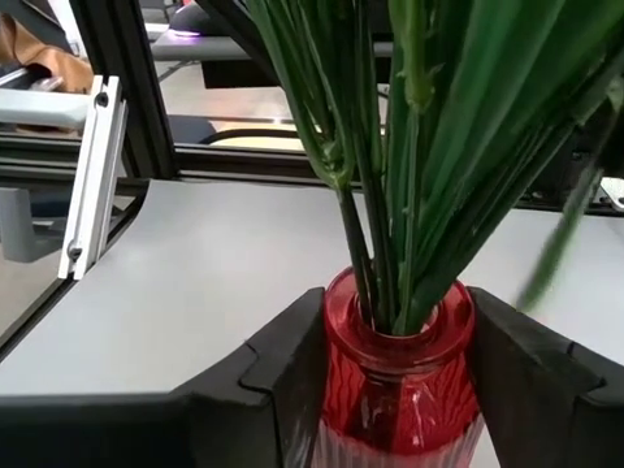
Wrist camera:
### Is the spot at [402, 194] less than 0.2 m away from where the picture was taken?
Yes.

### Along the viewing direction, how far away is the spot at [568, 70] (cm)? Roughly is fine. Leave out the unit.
6

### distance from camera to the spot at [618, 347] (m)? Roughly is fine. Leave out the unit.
0.23

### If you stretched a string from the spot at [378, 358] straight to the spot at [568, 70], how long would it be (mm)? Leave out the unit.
63

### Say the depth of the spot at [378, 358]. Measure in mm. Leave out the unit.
89

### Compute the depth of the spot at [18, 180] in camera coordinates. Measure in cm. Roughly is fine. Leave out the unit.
41

